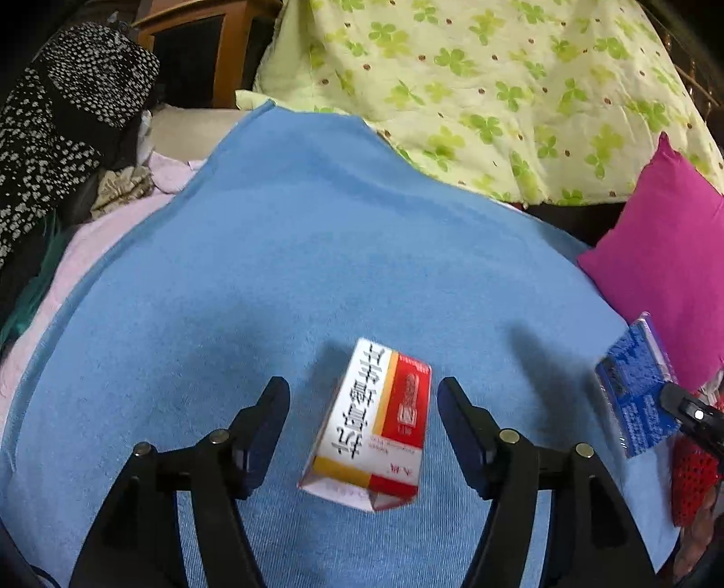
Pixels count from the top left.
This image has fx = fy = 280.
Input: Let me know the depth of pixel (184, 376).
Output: 151mm
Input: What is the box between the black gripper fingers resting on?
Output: It is resting on a blue cloth.
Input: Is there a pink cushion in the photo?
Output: Yes, there is a bright pink cushion on the right side.
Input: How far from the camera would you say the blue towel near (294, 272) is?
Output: 240mm
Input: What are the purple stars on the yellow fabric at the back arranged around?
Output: The yellow fabric doesn't have purple stars; it has a pattern of green clover-like leaves and small dark dots.
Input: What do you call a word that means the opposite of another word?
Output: An antonym.
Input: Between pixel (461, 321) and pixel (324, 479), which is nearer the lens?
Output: pixel (324, 479)
